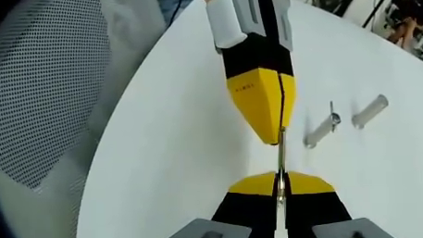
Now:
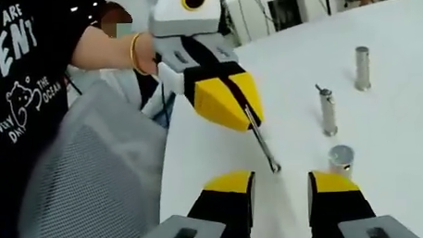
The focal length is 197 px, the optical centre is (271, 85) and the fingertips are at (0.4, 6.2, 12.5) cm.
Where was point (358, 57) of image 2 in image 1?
[374, 103]
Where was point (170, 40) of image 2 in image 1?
out of view
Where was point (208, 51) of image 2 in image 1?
[274, 17]
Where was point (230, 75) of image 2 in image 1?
[283, 74]
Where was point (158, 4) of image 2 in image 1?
out of view
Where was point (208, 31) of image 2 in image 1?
out of view
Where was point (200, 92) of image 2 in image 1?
[255, 80]
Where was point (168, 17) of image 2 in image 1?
out of view
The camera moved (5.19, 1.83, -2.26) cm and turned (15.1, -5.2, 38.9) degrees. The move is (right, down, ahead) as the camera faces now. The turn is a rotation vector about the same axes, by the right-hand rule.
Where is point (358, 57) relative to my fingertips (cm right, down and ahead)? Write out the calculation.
In image 1: (374, 103)
Lens distortion: too large to triangulate
Depth: about 25.2 cm
Right of the camera: about 12.1 cm
Down from the camera: about -3.8 cm
From the fingertips = (right, down, depth) - fingertips = (12.1, -3.8, 25.2) - (0.4, 6.2, 12.5) = (11.7, -10.0, 12.7) cm
If I closed now, would that point be between the fingertips? no
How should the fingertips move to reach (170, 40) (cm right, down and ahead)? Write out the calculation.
In image 1: out of view, so can't triangulate
Depth: about 17.5 cm
Right of the camera: about -10.1 cm
Down from the camera: about -4.5 cm
From the fingertips = (right, down, depth) - fingertips = (-10.1, -4.5, 17.5) - (0.4, 6.2, 12.5) = (-10.5, -10.7, 5.0) cm
If I closed now, would that point be between the fingertips? no
